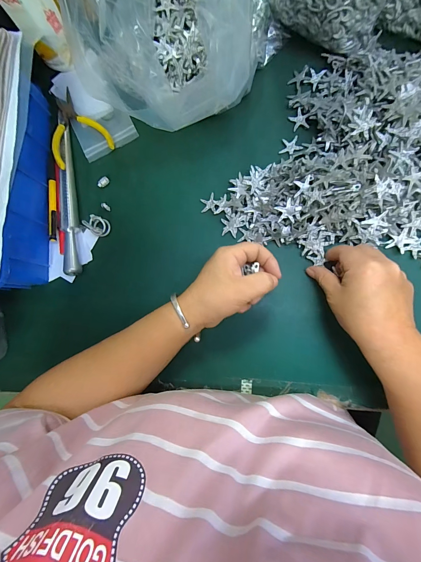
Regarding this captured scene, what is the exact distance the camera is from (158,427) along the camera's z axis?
0.192 metres

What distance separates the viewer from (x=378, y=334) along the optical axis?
0.239 m

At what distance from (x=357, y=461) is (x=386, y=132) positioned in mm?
325

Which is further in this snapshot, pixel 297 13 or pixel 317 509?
pixel 297 13

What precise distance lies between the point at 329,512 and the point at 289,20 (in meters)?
0.504

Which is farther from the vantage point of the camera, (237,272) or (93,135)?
(93,135)

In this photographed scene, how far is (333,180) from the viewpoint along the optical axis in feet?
0.957

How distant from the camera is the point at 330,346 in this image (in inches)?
12.43

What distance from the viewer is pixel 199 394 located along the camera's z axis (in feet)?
0.769

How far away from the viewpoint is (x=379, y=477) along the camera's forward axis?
6.82 inches

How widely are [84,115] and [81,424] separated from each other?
39.1 centimetres

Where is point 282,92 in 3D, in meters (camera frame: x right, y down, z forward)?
(0.098, -0.254, 0.357)

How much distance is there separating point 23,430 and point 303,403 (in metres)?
0.235

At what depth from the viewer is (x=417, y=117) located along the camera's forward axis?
10.92 inches

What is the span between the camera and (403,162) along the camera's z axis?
0.935 feet

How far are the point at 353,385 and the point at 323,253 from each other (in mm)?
157

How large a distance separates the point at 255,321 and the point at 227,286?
9.7 cm

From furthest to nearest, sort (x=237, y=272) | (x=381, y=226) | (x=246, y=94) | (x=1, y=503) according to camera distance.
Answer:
(x=246, y=94)
(x=381, y=226)
(x=237, y=272)
(x=1, y=503)

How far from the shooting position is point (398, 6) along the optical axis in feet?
1.033

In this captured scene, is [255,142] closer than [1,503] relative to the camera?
No

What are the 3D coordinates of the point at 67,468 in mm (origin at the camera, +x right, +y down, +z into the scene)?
(-90, 118, 166)

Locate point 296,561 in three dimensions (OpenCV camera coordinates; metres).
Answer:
(0.045, 0.145, 0.136)

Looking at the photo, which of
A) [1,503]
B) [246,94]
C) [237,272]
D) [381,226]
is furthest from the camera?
[246,94]
